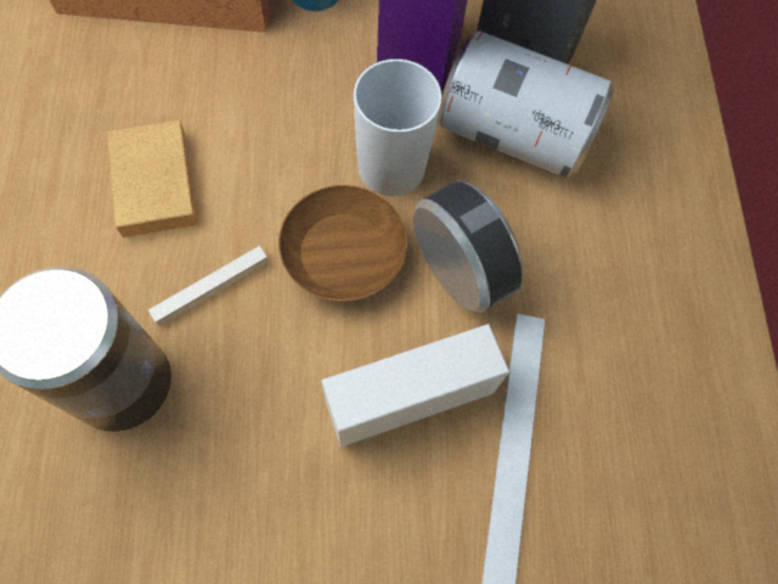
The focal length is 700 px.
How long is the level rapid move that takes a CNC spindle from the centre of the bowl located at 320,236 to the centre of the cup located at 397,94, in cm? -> 8 centimetres
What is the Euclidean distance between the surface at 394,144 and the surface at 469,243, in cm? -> 9 centimetres
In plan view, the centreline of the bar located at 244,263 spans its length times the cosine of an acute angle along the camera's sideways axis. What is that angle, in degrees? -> 35 degrees
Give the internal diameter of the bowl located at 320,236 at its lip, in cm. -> 9 centimetres
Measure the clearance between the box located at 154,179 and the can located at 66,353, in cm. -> 8 centimetres
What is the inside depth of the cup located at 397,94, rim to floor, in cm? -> 9 centimetres
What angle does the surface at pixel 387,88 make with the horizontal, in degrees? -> 89 degrees
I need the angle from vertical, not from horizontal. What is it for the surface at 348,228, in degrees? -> 90 degrees
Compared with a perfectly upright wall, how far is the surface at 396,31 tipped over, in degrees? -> 0 degrees
